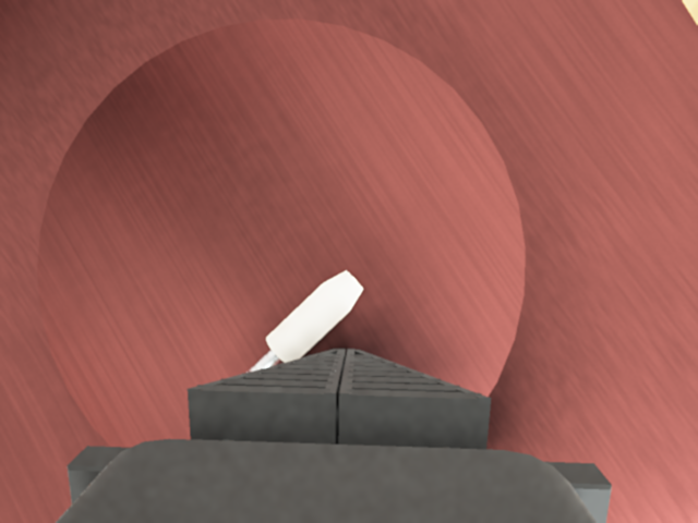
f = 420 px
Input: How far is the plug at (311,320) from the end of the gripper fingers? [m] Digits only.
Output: 0.019
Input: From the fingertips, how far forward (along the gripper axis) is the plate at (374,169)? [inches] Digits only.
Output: 0.7
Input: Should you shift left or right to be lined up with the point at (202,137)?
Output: left
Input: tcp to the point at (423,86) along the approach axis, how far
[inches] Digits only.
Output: 0.8
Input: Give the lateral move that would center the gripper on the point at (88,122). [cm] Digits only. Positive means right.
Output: -8.1
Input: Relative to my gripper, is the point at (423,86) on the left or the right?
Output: right
